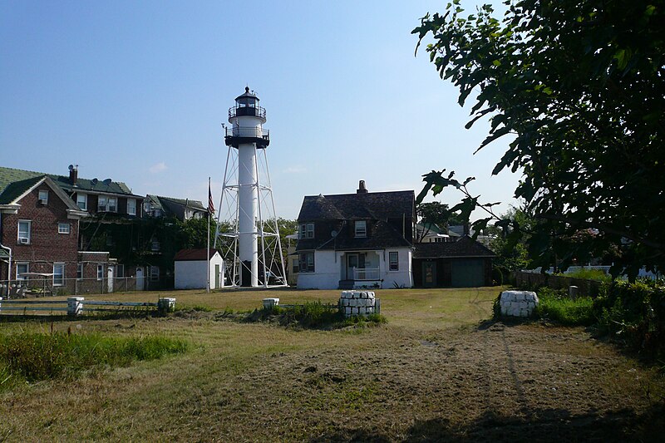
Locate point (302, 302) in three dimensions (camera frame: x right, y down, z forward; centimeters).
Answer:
(-131, 352, 2444)

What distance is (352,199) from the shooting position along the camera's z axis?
50812 mm

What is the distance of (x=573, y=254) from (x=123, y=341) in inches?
474

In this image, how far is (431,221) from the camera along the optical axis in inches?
287

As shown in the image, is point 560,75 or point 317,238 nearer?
point 560,75

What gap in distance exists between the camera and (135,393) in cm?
966

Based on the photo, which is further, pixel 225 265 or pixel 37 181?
pixel 225 265

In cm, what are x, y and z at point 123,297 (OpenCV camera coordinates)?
(-1333, 488, 3603)

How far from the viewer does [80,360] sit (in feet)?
38.1

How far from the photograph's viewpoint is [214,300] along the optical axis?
3044 cm

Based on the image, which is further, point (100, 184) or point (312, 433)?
point (100, 184)

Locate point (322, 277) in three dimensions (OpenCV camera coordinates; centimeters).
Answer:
(-78, 457, 4638)

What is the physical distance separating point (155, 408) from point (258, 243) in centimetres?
4139

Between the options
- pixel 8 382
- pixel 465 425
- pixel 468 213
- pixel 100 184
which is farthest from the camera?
pixel 100 184

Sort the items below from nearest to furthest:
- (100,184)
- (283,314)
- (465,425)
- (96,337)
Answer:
(465,425), (96,337), (283,314), (100,184)

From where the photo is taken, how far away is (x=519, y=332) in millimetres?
13914

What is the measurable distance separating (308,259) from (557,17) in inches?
1684

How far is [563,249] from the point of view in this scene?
17.4 feet

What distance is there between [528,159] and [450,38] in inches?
67.6

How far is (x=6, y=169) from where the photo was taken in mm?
44844

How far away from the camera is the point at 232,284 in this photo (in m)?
50.1

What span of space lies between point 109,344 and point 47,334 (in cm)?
155

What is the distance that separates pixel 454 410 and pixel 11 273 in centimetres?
3948
